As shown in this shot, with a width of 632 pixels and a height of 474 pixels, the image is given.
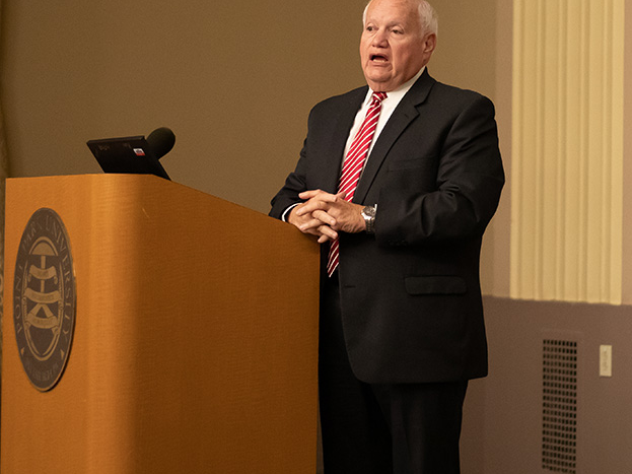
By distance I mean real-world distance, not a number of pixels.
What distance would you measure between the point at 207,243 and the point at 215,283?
0.26ft

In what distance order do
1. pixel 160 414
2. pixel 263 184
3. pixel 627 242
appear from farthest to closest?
pixel 263 184
pixel 627 242
pixel 160 414

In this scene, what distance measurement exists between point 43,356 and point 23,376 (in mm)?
111

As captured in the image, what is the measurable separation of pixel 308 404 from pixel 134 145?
2.10 feet

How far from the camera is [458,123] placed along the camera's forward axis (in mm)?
2292

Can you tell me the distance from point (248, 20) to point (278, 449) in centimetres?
303

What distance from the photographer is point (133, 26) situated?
459 centimetres

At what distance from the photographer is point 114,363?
1.90m

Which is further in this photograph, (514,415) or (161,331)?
(514,415)

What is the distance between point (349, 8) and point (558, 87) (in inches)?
51.1

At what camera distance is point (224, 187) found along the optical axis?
4.80 metres

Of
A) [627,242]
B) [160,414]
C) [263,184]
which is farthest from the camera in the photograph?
[263,184]

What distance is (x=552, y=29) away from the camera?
13.7ft

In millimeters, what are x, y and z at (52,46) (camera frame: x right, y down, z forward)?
(-1076, -779, 4476)

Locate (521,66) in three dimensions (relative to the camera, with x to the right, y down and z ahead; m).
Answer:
(0.82, -0.68, 4.29)

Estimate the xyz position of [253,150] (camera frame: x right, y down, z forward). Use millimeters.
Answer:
(-279, -384, 4850)

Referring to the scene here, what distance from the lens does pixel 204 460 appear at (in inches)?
79.6

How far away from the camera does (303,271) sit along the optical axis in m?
2.22

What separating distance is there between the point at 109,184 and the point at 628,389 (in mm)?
2492

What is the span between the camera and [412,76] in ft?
7.85

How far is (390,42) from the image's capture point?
2344mm

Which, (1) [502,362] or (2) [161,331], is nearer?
(2) [161,331]
